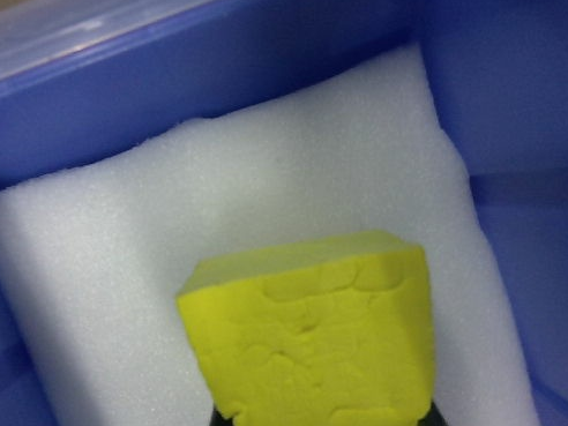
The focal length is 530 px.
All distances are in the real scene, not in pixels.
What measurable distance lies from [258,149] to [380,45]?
0.183 feet

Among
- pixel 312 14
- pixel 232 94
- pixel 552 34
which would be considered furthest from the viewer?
pixel 232 94

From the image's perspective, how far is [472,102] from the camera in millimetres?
168

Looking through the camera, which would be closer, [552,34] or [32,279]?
[552,34]

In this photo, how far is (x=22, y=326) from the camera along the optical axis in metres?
0.19

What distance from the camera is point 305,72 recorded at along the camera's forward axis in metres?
0.19

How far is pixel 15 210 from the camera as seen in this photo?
190 mm

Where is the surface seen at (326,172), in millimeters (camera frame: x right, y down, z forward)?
(15, -14, 192)

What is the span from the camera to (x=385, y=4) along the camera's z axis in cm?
16.9

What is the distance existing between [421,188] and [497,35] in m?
0.06

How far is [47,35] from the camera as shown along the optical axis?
5.95 inches

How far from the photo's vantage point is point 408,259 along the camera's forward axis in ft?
0.43

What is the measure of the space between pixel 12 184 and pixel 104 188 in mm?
34

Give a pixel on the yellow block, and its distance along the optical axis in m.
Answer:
[312,350], 0.134 m

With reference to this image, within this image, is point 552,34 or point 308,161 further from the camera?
point 308,161

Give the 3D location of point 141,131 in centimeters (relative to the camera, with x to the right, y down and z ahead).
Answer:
(-5.0, -2.9, 18.8)

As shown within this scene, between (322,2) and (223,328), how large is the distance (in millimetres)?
98

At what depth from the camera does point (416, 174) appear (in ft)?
0.63
